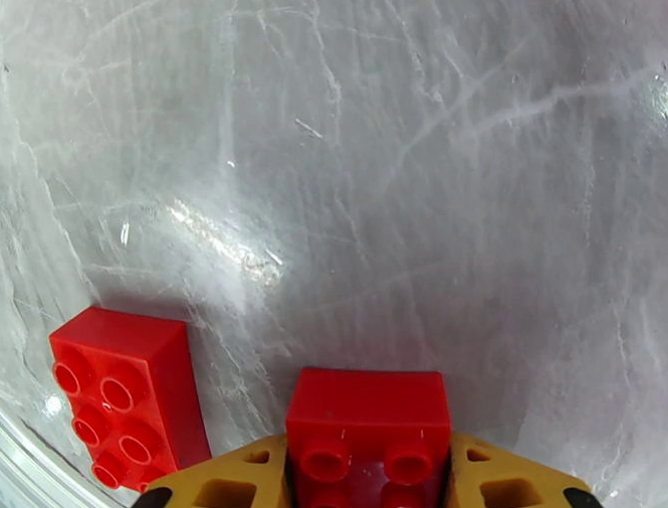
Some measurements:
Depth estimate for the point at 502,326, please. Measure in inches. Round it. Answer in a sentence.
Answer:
In this image, the depth of the point at 502,326 is roughly 3 in.
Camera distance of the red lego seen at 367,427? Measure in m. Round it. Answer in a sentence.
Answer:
The distance from the camera to the red lego seen at 367,427 is 0.07 m.
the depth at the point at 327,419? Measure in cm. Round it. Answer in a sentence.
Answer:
The distance from the camera to the point at 327,419 is 8 cm.
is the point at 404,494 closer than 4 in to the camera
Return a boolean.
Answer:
true
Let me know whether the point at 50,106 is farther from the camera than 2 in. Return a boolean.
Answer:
true
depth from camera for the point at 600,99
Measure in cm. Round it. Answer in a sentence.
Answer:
The z-distance from the camera to the point at 600,99 is 7 cm.
